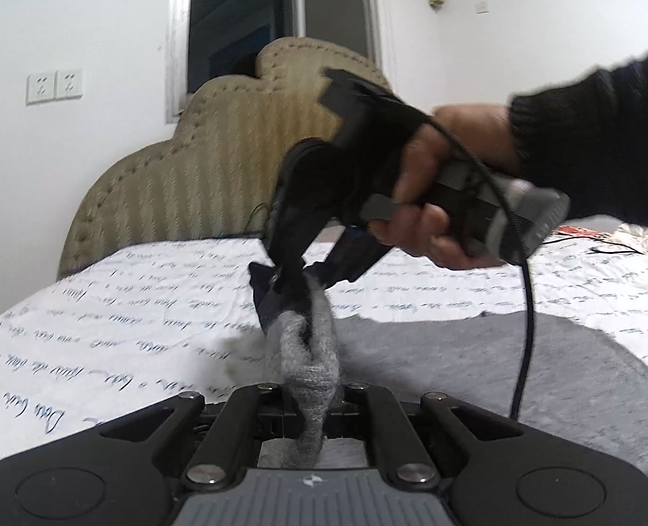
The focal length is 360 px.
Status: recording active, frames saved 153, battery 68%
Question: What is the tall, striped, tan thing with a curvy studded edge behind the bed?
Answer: A padded headboard

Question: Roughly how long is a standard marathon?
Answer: About 42.2 kilometres

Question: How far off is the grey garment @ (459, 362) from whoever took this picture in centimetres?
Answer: 26.1

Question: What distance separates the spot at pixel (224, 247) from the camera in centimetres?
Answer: 72.4

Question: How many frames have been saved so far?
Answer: 153 frames

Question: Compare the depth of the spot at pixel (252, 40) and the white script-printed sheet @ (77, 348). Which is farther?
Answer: spot at pixel (252, 40)

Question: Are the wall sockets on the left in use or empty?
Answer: The wall sockets are empty, with nothing plugged in.

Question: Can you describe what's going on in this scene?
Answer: A hand in a dark knitted sleeve holds a black and grey gripper device over a bed. Grey fabric is pinched between the jaws, with more of it spread on the white printed bedding. Behind the bed are a white wall and a window.

